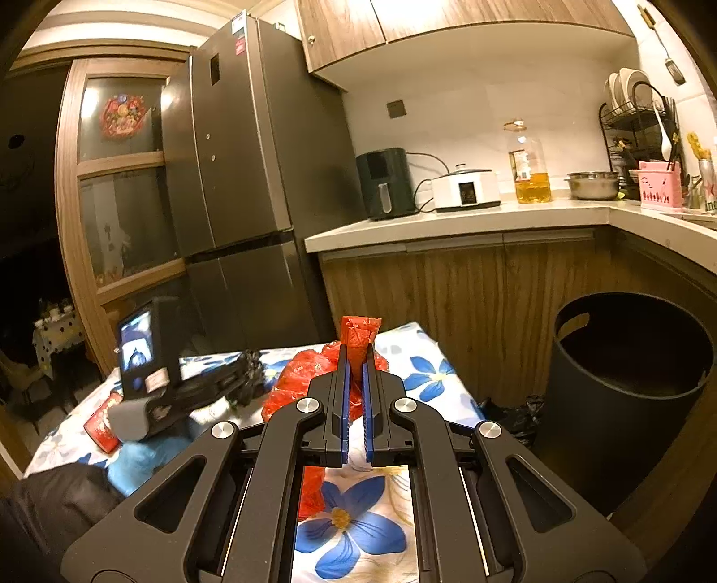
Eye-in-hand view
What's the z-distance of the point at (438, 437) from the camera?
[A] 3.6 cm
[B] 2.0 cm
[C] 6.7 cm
C
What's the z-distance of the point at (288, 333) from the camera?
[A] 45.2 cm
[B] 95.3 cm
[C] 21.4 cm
B
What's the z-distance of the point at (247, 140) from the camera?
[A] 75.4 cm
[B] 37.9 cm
A
